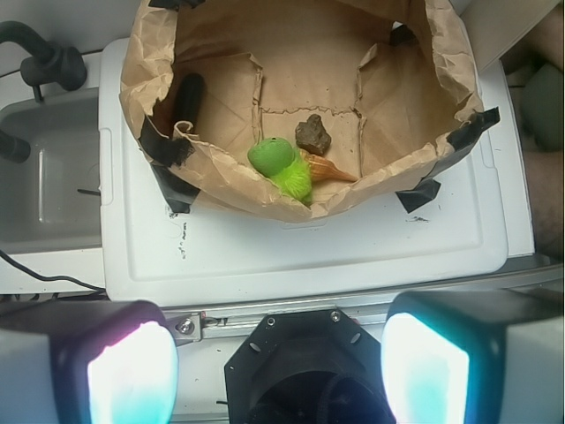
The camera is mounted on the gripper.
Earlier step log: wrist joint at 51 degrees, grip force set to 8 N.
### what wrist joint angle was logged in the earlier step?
51 degrees

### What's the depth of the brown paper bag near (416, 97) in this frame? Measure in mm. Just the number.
296

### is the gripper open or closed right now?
The gripper is open, with its two fingers well apart.

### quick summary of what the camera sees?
An open brown paper bag with a few small items in it sits on a white board next to a grey sink, with the gripper's fingers in the foreground.

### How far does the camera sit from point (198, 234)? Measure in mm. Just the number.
304

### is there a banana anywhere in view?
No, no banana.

